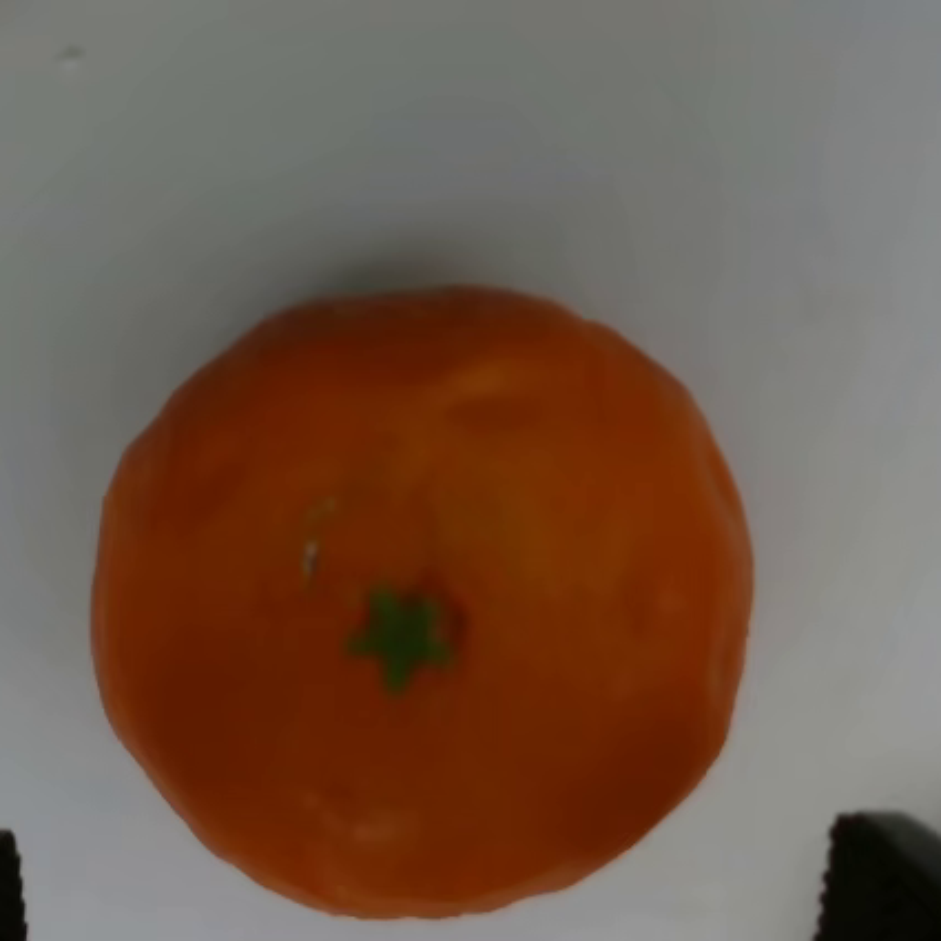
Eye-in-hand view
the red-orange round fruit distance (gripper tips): 3.2cm
